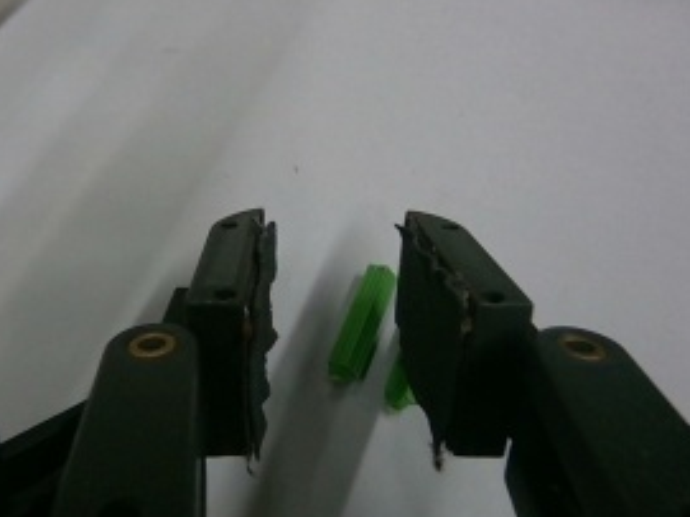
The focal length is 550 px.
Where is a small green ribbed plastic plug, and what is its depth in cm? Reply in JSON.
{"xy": [355, 345], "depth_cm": 10.8}
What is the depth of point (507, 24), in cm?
16.6
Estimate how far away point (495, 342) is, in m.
0.071
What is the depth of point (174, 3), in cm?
14.8
